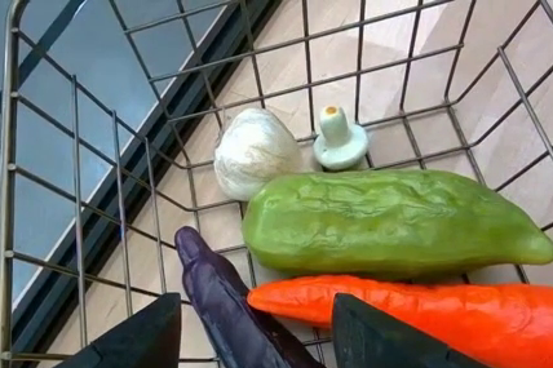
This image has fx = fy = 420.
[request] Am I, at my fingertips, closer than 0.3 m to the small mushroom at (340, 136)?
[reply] yes
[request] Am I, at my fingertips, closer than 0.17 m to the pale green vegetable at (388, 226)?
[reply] yes
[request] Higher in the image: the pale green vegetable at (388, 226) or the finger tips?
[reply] the pale green vegetable at (388, 226)
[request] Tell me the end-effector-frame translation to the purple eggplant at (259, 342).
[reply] right 0.005 m; down 0.048 m; forward 0.055 m
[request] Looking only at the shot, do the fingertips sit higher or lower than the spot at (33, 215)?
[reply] lower
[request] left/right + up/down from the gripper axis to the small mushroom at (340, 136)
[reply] right 0.050 m; up 0.031 m
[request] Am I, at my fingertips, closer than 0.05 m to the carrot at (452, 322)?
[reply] no
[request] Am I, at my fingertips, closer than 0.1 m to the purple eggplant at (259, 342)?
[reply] yes
